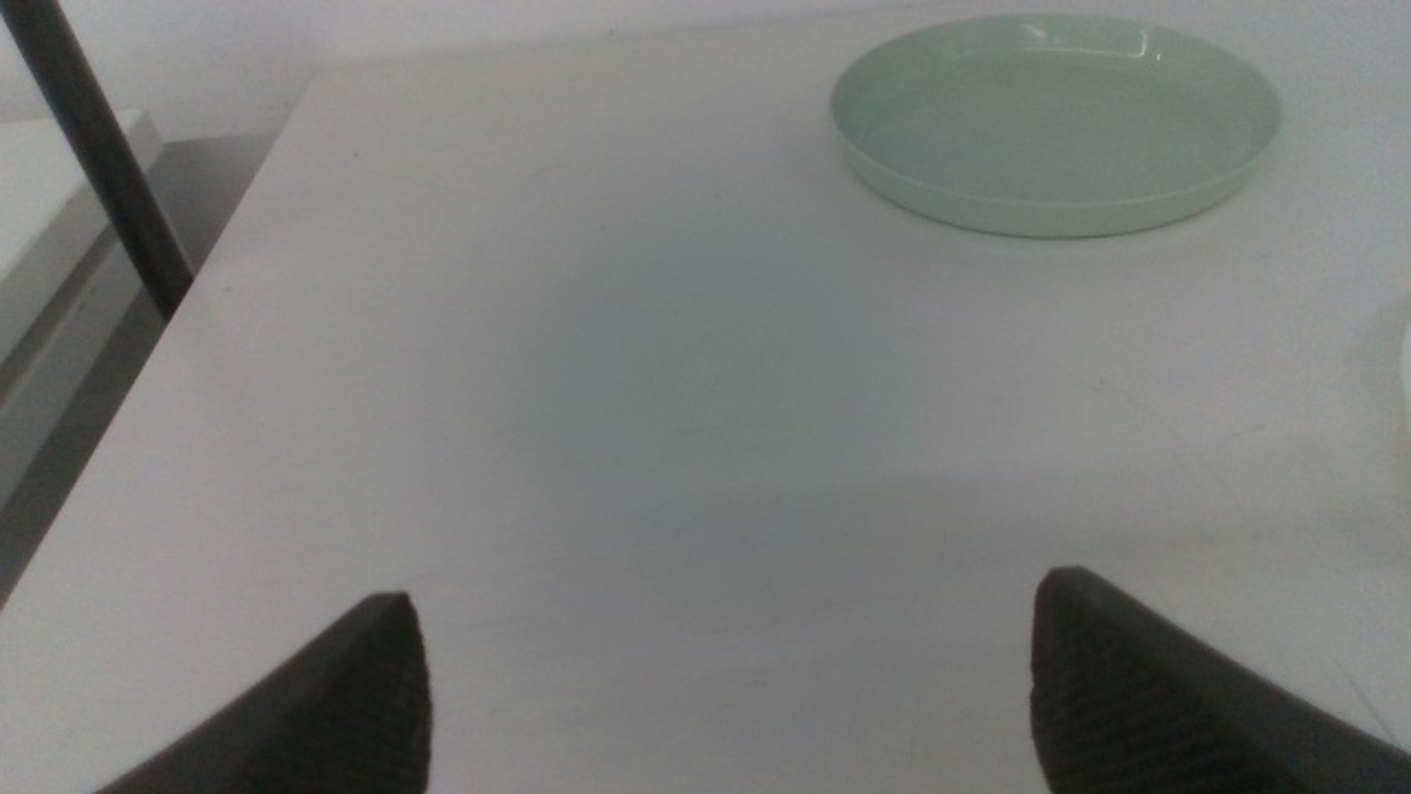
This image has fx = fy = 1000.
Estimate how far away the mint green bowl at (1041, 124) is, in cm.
40.8
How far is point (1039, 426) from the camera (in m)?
0.30
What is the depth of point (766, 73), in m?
0.53
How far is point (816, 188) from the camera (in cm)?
42.8
